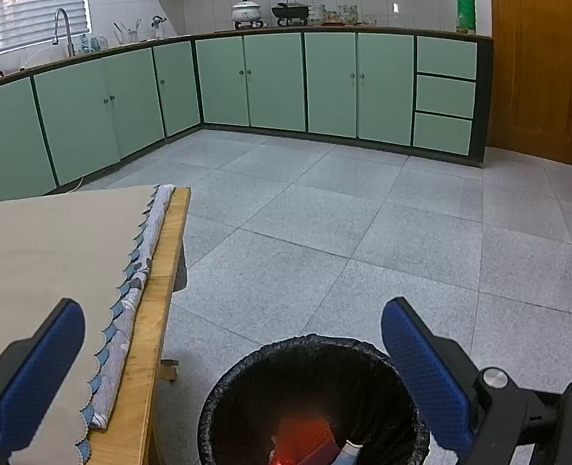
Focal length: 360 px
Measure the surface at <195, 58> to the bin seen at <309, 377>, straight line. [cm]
256.2 centimetres
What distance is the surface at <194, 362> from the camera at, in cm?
92.0 centimetres
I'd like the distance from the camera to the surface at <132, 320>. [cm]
37.7 centimetres
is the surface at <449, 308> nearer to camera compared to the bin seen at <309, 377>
no
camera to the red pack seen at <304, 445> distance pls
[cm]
58.9 centimetres
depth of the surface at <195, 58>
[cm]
249.1 centimetres
